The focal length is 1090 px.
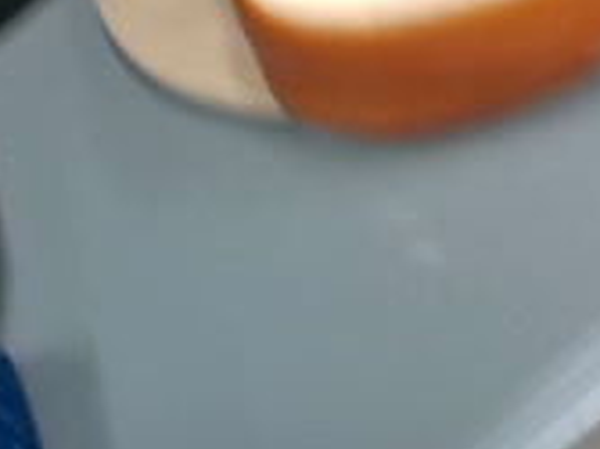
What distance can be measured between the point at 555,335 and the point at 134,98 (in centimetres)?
12.6

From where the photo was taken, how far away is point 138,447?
25.0 centimetres

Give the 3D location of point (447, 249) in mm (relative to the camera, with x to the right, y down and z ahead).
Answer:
(33, 6, 248)

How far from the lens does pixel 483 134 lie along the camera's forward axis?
256 millimetres

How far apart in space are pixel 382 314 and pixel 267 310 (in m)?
0.027

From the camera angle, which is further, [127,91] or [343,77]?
[127,91]

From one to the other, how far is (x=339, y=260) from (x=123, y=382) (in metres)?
0.059

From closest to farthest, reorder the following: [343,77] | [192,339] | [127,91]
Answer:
1. [343,77]
2. [192,339]
3. [127,91]

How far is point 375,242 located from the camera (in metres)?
0.253

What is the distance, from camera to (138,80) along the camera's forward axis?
0.291m

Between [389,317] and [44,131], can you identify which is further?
[44,131]

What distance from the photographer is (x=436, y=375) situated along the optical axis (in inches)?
9.36

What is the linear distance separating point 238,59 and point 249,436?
0.295 ft

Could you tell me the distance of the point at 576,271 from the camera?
0.238 m

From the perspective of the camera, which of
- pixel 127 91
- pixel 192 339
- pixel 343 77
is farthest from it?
pixel 127 91

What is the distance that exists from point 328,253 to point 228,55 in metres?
0.054

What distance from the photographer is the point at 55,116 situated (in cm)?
29.5

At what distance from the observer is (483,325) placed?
23.9 cm

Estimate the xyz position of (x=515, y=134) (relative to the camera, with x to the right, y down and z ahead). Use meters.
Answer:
(0.049, -0.021, 0.254)

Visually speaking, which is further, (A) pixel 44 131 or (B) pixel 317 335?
(A) pixel 44 131

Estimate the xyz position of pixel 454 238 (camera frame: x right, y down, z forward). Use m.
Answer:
(0.035, 0.003, 0.249)

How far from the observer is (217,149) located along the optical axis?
0.275 m

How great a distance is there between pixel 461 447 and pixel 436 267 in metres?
0.041
